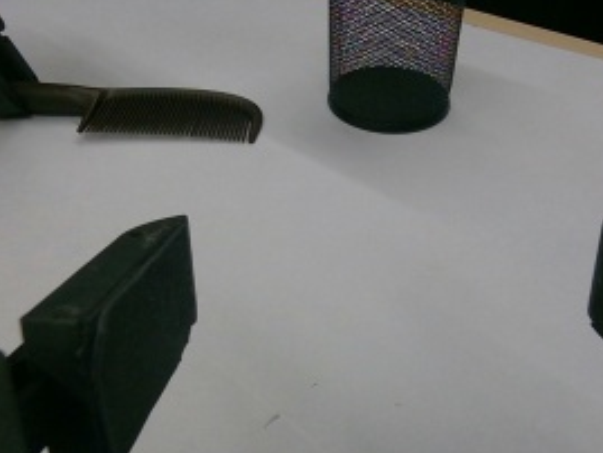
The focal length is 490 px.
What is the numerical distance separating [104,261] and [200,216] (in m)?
0.177

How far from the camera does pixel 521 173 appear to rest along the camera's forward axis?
0.266m

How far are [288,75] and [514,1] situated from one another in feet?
5.806

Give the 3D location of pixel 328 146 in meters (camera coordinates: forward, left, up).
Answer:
(0.292, -0.017, 0.048)

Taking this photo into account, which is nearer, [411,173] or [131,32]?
[411,173]

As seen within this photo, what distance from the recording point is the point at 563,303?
19.9 centimetres

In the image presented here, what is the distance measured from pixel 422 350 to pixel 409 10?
173 millimetres

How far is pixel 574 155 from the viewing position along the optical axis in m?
0.276

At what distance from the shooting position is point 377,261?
0.223 metres

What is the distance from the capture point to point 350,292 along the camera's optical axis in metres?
0.211

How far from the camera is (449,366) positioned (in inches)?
7.16

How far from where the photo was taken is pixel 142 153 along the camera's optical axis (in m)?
0.293

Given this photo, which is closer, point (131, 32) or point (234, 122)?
point (234, 122)

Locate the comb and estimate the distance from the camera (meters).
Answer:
(169,113), 0.316 meters

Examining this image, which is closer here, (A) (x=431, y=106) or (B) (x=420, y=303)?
(B) (x=420, y=303)

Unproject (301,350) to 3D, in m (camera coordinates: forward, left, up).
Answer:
(0.191, -0.001, -0.048)

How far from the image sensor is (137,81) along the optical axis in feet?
1.185

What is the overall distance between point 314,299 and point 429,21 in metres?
0.161

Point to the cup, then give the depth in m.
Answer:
[393,37], 0.259 m
